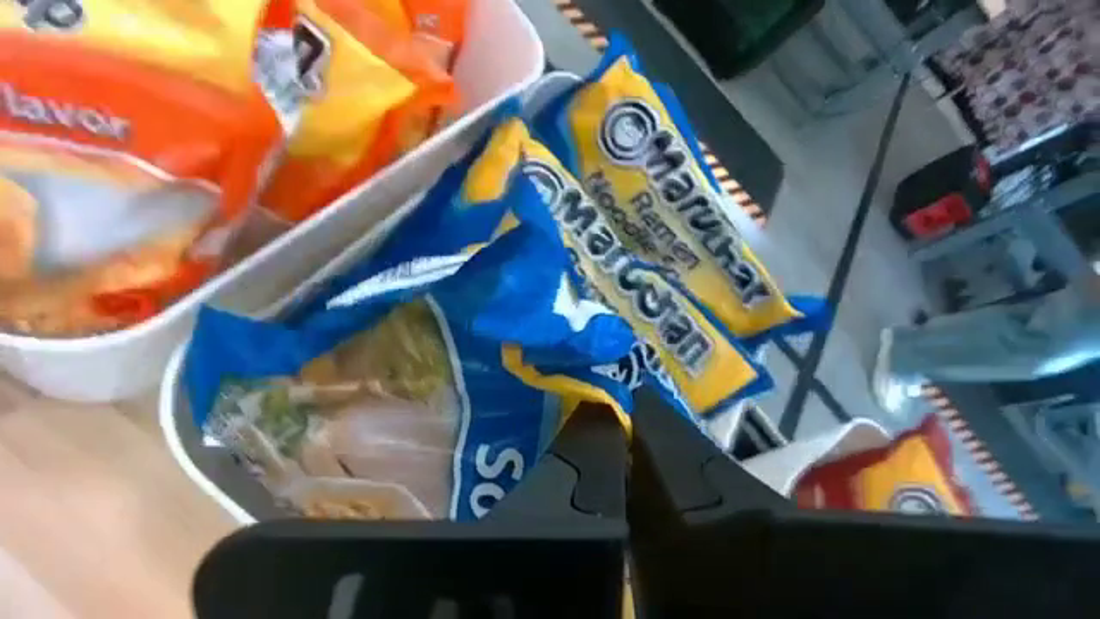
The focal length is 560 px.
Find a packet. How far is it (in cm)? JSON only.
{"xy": [612, 128], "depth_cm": 20.3}
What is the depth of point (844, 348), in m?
1.983
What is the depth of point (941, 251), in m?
2.746
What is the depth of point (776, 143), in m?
2.287
